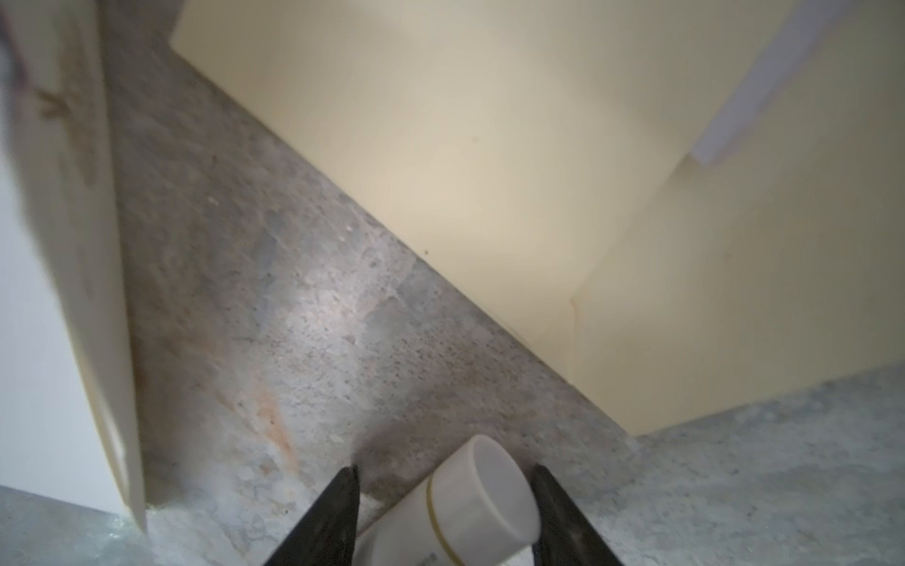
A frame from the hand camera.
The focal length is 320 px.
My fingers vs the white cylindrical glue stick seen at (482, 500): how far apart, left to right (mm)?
11 millimeters to the right
